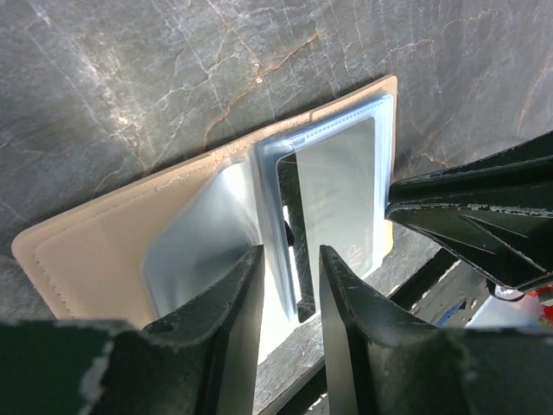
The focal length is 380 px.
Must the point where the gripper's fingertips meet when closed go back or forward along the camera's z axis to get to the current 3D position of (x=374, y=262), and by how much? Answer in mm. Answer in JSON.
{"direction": "forward", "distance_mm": 54}

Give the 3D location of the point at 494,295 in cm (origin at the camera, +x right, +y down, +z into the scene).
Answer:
(25.3, 10.2, 41.7)

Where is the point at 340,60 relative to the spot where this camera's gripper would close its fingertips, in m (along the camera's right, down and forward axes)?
(0.020, -0.078, 0.000)

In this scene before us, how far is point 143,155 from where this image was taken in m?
0.112

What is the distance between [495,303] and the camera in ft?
1.482

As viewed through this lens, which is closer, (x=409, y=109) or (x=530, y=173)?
(x=530, y=173)

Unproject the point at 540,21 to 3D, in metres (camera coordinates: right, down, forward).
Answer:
(0.195, -0.138, 0.264)

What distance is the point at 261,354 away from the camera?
175 millimetres

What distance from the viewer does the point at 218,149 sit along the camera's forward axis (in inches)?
4.96

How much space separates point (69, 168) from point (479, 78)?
237 mm

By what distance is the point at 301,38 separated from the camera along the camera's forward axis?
134 millimetres

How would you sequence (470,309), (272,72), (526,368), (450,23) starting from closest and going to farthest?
1. (526,368)
2. (272,72)
3. (450,23)
4. (470,309)

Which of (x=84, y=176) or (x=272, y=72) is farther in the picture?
(x=272, y=72)

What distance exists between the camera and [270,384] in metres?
0.195

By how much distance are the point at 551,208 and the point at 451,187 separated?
4.2 cm

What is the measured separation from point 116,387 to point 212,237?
0.330ft

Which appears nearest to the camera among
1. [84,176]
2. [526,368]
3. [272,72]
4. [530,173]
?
[526,368]

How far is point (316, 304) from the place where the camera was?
177mm

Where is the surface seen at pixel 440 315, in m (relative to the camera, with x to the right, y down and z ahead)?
(0.150, 0.098, 0.333)

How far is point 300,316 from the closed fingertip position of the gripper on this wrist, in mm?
43

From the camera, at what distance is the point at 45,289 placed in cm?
10.7

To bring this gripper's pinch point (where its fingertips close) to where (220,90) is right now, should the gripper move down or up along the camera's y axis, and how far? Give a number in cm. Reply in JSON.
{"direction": "up", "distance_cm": 5.6}

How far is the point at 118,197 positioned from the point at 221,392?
7.0cm

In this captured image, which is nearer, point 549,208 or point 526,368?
point 526,368

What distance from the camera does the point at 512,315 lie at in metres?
0.550

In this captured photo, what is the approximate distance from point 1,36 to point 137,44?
0.029 metres

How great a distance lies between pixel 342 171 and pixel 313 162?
0.019m
